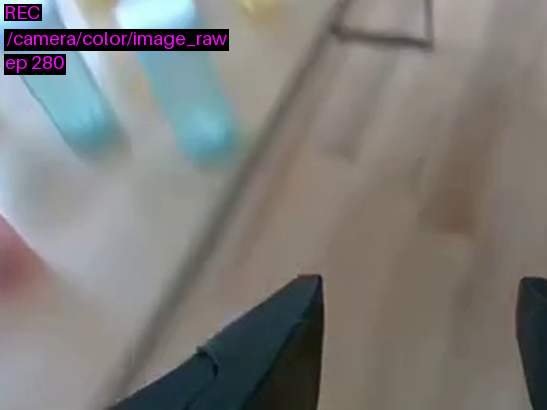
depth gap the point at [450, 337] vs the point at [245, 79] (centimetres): 5.3
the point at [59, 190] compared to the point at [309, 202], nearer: point at [59, 190]
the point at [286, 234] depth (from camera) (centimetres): 39.8
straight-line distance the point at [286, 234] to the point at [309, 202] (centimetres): 2.9
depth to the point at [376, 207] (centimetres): 39.4
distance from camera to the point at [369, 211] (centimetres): 39.3
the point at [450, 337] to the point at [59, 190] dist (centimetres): 20.8
